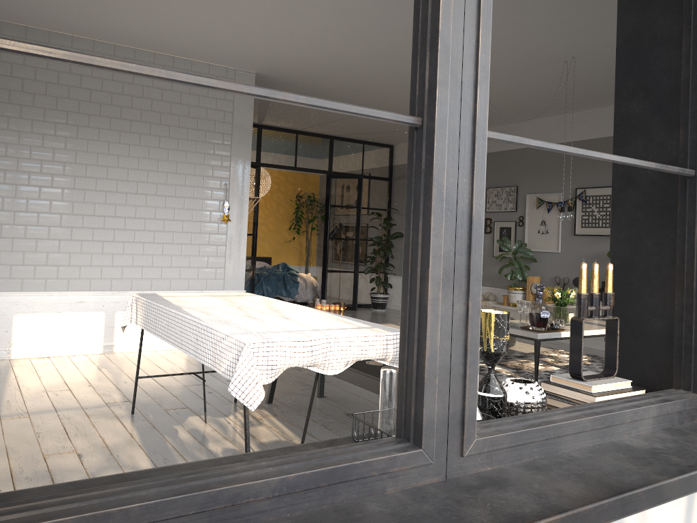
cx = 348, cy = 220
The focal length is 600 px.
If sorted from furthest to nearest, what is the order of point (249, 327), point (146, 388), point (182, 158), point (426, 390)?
point (182, 158) → point (146, 388) → point (249, 327) → point (426, 390)

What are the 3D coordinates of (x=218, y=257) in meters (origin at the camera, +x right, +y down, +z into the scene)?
(-1.39, 0.39, 6.42)

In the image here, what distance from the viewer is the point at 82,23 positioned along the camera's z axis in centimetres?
532

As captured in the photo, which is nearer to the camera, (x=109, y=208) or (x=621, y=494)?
(x=621, y=494)

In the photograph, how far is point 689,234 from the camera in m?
1.50

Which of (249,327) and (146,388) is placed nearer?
(249,327)

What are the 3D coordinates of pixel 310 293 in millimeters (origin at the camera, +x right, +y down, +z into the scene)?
(-666, 1295, 10612)

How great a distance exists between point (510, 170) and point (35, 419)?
6.90 metres

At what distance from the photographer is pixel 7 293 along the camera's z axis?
5354mm

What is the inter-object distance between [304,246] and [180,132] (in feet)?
23.6

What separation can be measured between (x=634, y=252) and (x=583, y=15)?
3.52 m

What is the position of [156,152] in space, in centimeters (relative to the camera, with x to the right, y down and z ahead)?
(-194, -68, 606)

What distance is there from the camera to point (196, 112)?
6291 millimetres

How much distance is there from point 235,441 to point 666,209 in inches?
107

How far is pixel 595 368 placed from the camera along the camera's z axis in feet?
20.0

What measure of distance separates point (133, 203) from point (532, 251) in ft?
17.4

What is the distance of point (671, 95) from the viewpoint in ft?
5.32

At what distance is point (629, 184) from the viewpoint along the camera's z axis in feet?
5.61

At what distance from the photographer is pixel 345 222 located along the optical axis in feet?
33.9

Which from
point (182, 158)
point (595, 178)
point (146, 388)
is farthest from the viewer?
point (595, 178)

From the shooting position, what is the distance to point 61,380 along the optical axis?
4.70 meters

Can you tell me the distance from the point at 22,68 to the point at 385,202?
6.81m
